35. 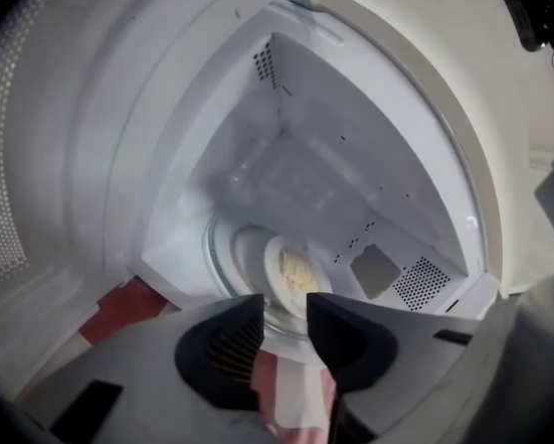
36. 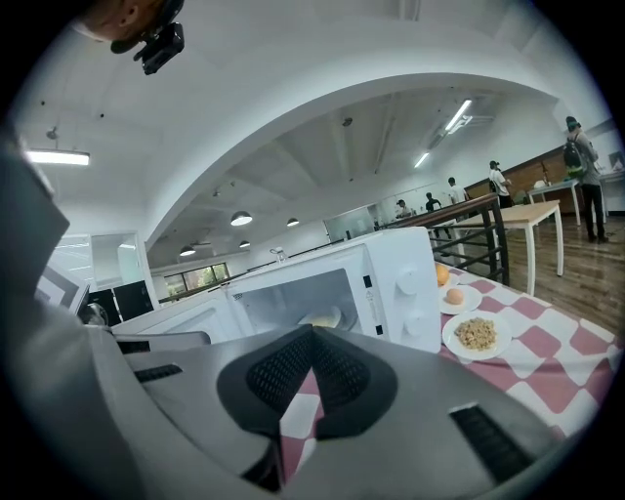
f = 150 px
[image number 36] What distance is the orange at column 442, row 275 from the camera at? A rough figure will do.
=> The camera is 406 millimetres from the orange at column 442, row 275.
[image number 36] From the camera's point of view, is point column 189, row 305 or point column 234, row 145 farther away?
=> It's point column 234, row 145.
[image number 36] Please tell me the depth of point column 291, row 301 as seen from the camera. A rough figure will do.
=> Its depth is about 554 millimetres.
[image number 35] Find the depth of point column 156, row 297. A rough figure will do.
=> Point column 156, row 297 sits about 109 millimetres away.
